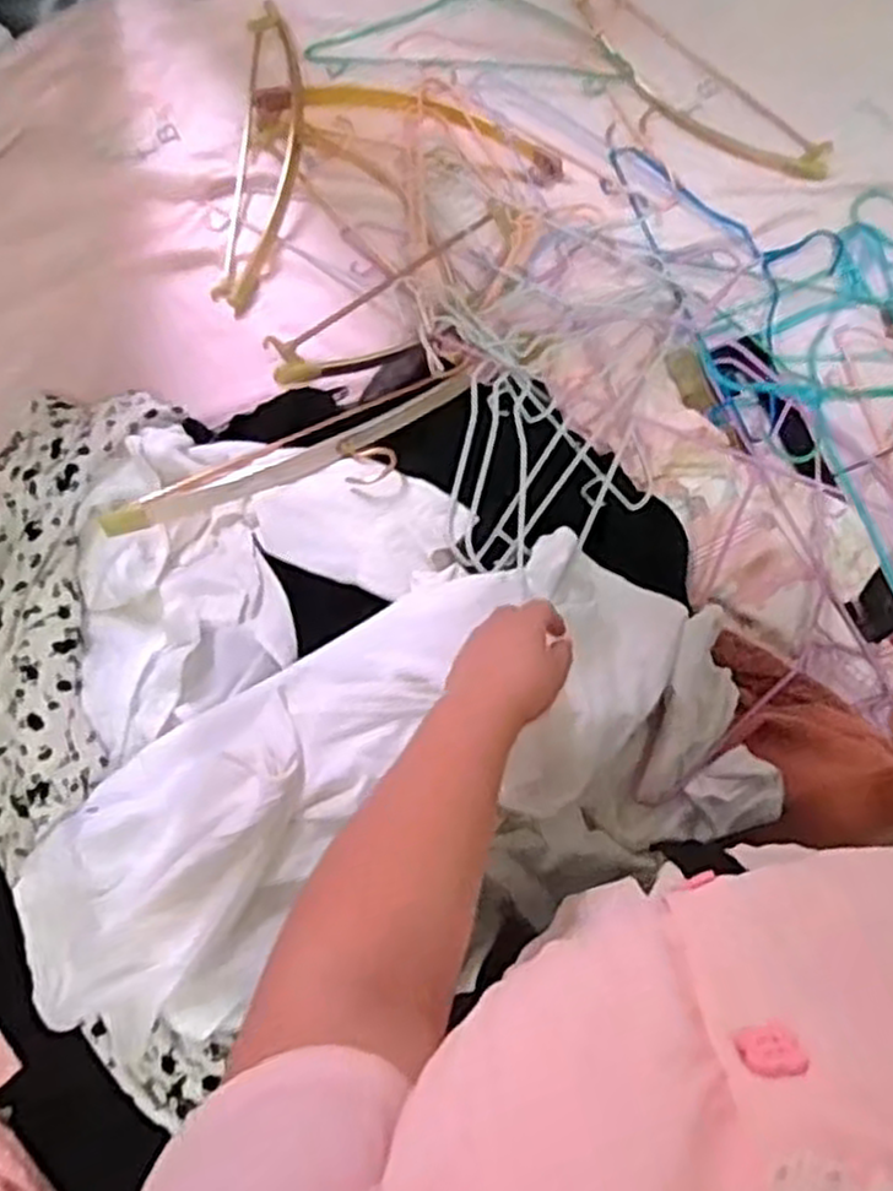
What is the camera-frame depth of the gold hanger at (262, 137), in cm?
105.3
